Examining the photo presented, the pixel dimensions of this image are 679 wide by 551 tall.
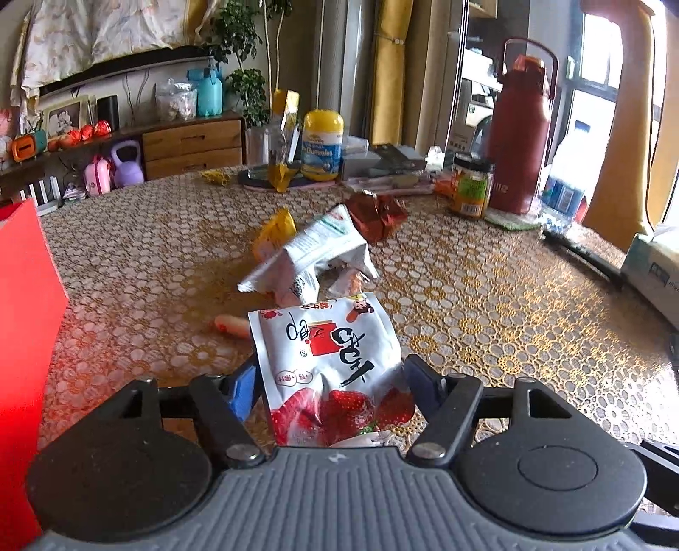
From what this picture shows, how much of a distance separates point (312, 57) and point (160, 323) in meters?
1.749

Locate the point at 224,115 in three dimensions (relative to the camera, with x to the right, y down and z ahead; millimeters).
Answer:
(-564, -844, 1376)

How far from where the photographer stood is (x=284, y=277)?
8.06 inches

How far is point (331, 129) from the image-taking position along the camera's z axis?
434mm

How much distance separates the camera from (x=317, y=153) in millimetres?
449

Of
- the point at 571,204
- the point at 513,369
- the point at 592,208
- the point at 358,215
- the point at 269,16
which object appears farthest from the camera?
the point at 269,16

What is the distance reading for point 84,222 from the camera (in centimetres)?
35.4

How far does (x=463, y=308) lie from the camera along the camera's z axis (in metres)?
0.252

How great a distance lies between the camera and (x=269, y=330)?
13.5 cm

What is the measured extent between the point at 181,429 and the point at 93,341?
0.121 m

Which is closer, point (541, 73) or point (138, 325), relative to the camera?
point (138, 325)

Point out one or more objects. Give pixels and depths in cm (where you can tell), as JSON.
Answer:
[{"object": "bench", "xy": [508, 297], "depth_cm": 27.0}, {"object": "glass jar", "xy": [469, 185]}, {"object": "red box", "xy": [25, 340]}, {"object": "orange sausage stick", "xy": [231, 326], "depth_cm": 21.1}, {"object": "red flask", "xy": [516, 139], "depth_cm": 39.4}, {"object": "red-brown foil pack", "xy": [378, 211], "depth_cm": 29.7}]

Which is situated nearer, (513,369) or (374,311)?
(374,311)

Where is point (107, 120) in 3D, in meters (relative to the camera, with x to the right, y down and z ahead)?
(-1.230, -0.870, 1.204)

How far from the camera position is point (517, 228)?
0.401 metres

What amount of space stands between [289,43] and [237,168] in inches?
52.15

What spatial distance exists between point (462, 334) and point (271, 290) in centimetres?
14.5

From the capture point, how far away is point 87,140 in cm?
111.5
